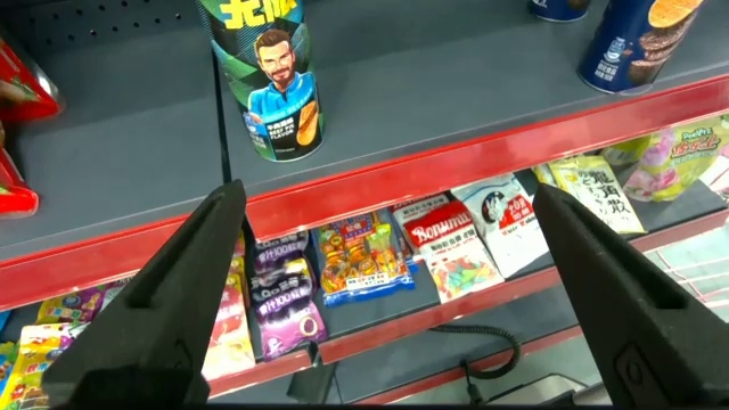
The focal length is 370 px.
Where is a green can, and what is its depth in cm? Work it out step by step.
Location: (268, 79)
Endpoints: (227, 84), (314, 66)
Apparent size = √((314 - 227)² + (84 - 66)²) = 89 px
Actual size ≈ 6.1 cm
Distance = focal length · actual size / apparent size = 370 · 6.1 / 89 = 25.4 cm
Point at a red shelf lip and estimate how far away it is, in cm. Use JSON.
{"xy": [376, 187], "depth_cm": 30.9}
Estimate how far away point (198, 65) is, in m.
0.40
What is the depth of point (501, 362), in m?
1.01
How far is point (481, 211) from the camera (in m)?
0.70
